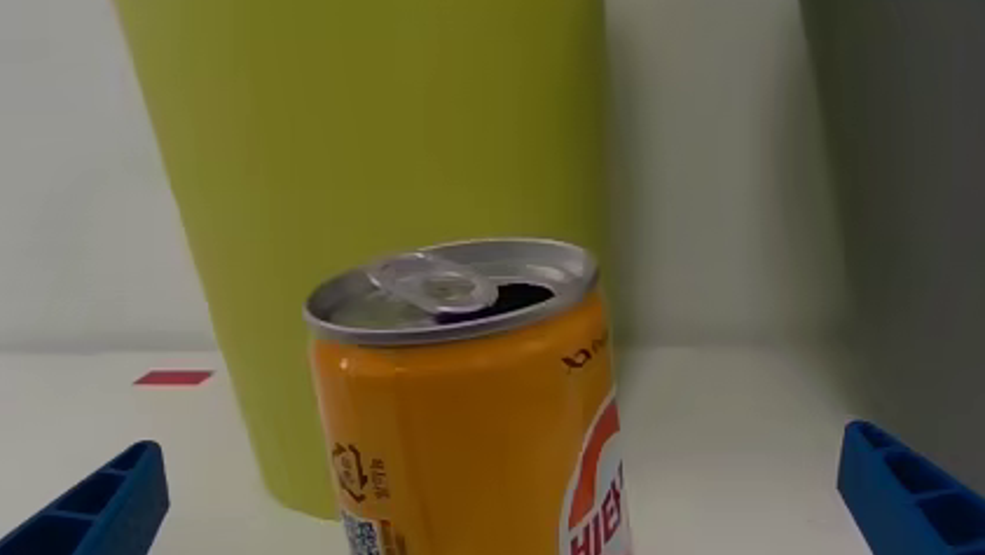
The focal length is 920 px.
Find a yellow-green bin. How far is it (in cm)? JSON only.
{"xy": [302, 78], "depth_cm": 28.7}
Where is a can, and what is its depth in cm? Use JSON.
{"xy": [473, 448], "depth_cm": 14.1}
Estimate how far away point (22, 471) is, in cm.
42.4
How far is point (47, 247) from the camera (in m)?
0.59
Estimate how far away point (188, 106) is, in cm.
30.7
